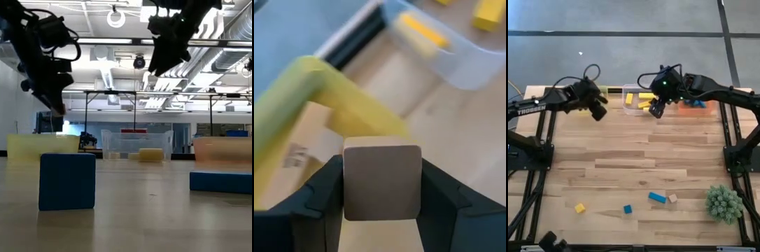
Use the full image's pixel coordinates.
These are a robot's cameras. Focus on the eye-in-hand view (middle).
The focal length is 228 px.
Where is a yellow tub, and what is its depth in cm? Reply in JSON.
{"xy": [299, 111], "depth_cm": 25.3}
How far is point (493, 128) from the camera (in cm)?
21.9
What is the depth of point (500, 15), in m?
0.231
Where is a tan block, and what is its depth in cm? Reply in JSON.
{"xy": [381, 180], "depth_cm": 8.6}
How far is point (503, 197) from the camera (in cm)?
20.1
